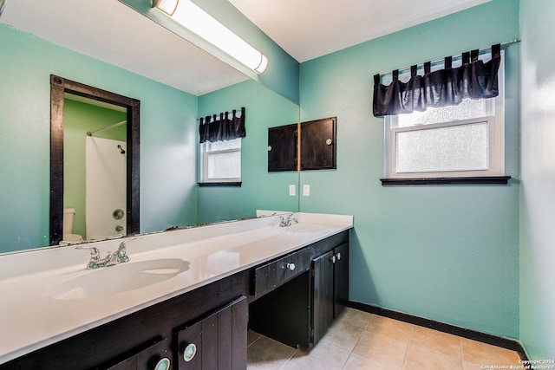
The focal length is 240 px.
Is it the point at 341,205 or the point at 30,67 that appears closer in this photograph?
the point at 30,67

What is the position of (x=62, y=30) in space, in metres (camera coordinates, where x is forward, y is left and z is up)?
(0.92, 0.83, 0.59)

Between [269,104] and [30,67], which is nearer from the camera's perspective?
[30,67]

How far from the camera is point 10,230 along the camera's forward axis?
2.72 feet

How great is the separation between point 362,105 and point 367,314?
180 cm

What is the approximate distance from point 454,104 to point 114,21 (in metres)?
2.07

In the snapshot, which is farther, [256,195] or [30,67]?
[256,195]

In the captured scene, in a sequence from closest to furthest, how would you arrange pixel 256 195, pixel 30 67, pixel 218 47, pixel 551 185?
pixel 30 67 → pixel 551 185 → pixel 218 47 → pixel 256 195

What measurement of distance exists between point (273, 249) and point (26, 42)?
4.25 feet

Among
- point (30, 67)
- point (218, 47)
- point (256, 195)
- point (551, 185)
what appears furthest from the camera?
point (256, 195)

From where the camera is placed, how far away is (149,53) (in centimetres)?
124

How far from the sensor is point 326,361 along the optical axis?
1494 millimetres

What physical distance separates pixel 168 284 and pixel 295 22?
1976mm

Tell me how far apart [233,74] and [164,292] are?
4.81 ft

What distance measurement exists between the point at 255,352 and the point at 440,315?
1.39 metres

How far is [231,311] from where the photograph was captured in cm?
99

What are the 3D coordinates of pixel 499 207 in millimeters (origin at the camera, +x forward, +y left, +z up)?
(1591, -1472, -150)

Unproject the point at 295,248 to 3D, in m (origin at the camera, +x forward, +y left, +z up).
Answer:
(1.37, -0.10, -0.36)

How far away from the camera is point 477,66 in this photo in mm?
1582

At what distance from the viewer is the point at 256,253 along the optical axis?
1234 millimetres

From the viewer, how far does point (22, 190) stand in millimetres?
841

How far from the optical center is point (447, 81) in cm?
169

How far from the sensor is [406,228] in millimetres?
1904
